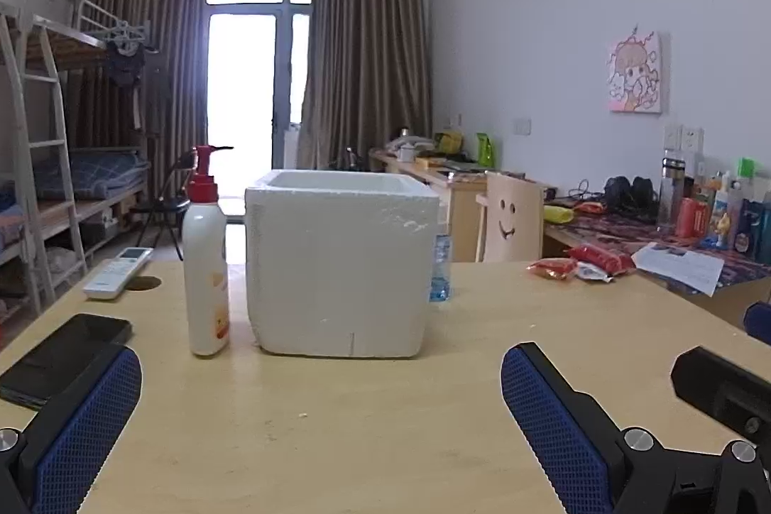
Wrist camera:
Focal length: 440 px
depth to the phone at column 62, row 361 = 34.0 cm
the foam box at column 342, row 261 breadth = 17.0 cm
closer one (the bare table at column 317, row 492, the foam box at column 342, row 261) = the bare table
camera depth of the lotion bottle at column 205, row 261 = 38.1 cm
